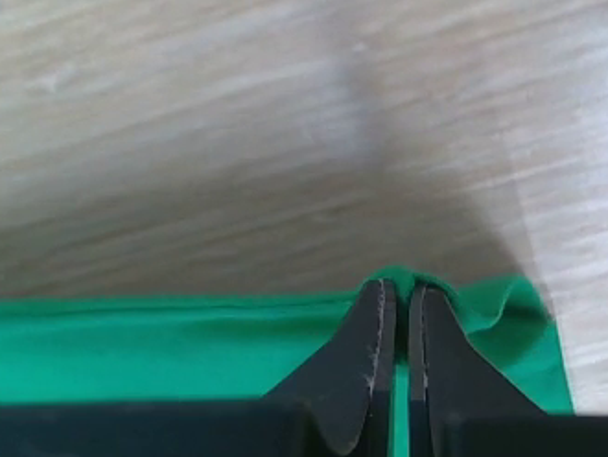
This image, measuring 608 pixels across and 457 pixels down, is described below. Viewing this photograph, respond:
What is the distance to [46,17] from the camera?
0.796ft

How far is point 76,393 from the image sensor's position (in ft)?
0.93

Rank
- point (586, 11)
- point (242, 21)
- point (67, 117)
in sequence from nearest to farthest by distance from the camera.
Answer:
point (586, 11)
point (242, 21)
point (67, 117)

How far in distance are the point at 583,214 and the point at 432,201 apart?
4.9 cm

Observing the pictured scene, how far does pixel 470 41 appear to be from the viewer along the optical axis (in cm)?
21.6

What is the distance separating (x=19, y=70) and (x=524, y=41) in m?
0.16

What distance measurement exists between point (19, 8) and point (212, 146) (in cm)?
7.4

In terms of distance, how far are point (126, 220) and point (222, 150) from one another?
0.142 ft

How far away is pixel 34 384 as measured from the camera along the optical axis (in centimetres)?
28.8

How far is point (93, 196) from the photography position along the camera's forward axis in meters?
0.26

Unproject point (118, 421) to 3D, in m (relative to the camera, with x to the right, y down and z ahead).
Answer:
(-0.009, 0.009, 0.037)

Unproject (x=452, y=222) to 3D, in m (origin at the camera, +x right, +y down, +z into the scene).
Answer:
(0.049, -0.002, 0.234)

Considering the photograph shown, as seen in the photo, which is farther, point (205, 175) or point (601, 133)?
point (205, 175)

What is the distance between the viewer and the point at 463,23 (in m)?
0.21

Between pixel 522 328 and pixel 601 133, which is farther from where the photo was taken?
pixel 522 328

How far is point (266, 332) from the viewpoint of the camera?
25.6 centimetres

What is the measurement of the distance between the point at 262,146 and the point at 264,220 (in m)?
0.03

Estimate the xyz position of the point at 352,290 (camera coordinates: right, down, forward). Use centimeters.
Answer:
(1.7, 2.1, 24.9)

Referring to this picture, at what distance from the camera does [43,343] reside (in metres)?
0.28

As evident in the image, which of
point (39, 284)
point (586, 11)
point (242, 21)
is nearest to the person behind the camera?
point (586, 11)

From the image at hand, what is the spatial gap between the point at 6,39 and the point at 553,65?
0.574ft

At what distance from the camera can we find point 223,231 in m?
0.25

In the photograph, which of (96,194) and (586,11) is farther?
(96,194)
